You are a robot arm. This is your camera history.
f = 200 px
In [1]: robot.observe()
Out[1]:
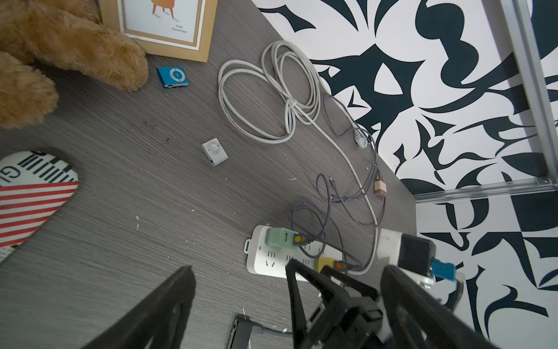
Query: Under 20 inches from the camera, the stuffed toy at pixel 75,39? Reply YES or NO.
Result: YES
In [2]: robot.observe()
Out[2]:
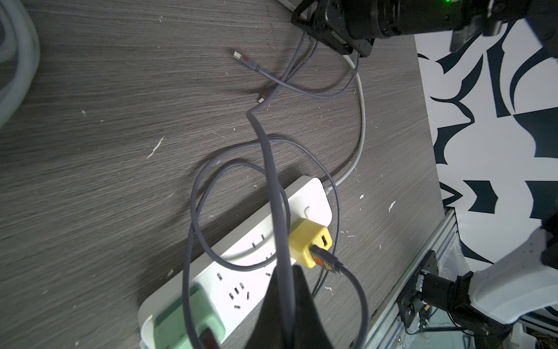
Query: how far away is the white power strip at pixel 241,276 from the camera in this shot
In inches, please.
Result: 7.9
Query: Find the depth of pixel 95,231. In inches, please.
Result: 6.3
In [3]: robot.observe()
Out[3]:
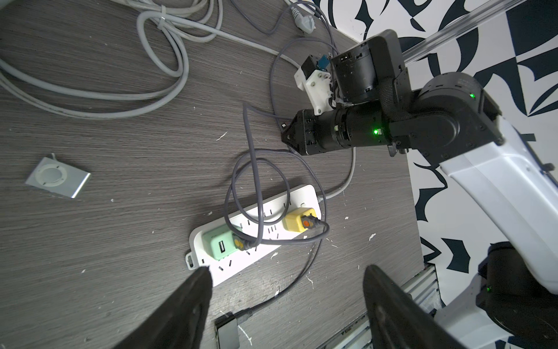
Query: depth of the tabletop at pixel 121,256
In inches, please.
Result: 9.0
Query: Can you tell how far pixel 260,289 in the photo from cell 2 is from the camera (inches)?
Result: 8.3
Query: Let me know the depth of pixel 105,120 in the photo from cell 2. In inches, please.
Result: 6.6
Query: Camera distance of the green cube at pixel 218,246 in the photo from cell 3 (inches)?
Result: 8.9
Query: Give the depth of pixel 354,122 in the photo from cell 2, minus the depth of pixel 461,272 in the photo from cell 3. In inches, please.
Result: -11.1
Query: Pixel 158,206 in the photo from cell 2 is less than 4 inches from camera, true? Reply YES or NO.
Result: NO
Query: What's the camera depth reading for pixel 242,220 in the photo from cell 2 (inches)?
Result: 9.2
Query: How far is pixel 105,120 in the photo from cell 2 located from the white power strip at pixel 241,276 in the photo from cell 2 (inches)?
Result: 7.2
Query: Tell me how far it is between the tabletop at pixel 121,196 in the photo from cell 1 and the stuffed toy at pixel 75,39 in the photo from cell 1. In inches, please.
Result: 6.6
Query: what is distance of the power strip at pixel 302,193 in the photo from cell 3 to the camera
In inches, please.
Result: 14.4
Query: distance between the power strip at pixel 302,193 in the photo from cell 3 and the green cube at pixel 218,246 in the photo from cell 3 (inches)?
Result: 7.1
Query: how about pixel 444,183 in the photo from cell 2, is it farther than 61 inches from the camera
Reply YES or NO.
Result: NO
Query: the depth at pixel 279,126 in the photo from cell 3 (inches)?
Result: 15.4
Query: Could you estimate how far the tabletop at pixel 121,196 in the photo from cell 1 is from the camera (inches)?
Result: 9.8
